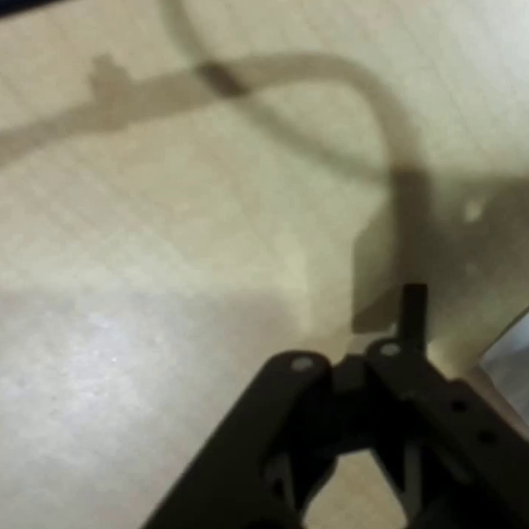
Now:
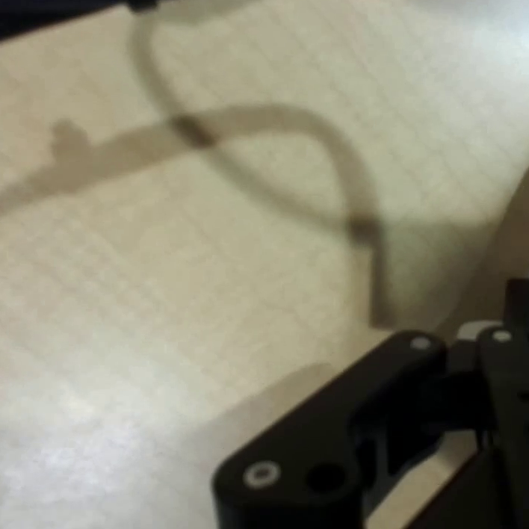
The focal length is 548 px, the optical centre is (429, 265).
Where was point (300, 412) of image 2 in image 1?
on the gripper
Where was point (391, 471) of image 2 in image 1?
on the gripper
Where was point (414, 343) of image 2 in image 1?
on the gripper
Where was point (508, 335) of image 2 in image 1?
on the gripper
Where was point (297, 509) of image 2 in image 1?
on the gripper
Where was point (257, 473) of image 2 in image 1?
on the gripper
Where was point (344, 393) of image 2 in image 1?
on the gripper
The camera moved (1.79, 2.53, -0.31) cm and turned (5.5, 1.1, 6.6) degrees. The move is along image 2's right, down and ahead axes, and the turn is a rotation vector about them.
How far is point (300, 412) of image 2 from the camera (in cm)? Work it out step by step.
Match in image 1: it moves with the camera, so can't triangulate
Estimated depth ≈ 10.2 cm
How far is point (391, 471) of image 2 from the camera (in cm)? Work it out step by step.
Match in image 1: it moves with the camera, so can't triangulate
Estimated depth ≈ 11.2 cm
